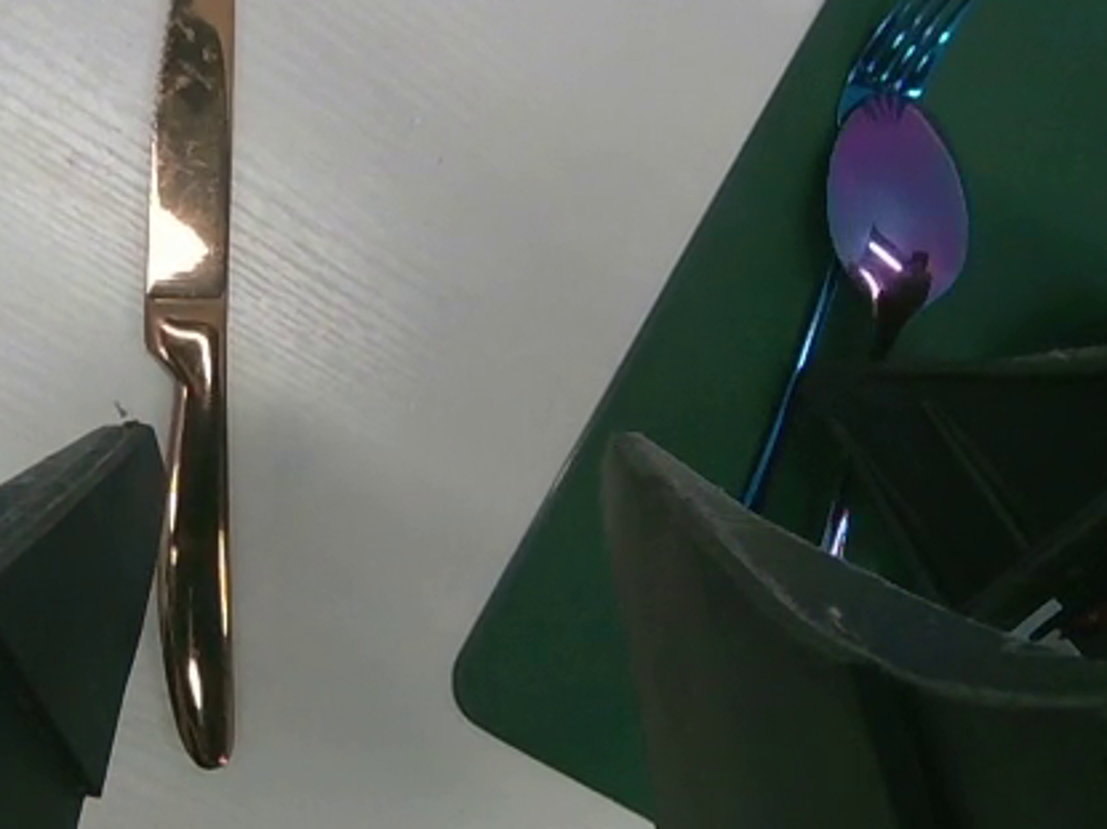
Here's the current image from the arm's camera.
What's the length of the vector from the placemat seen at x=1102, y=150 to the iridescent spoon seen at x=894, y=187? Answer in a sentence.
Answer: It's about 3.7 in.
What's the distance from my viewpoint to the placemat seen at x=1102, y=150? Answer in a sentence.
Answer: That's 13.0 in.
Give an estimate of the overall length of the iridescent spoon seen at x=894, y=187. Tell me briefly.
Answer: Somewhere around 2.3 in.
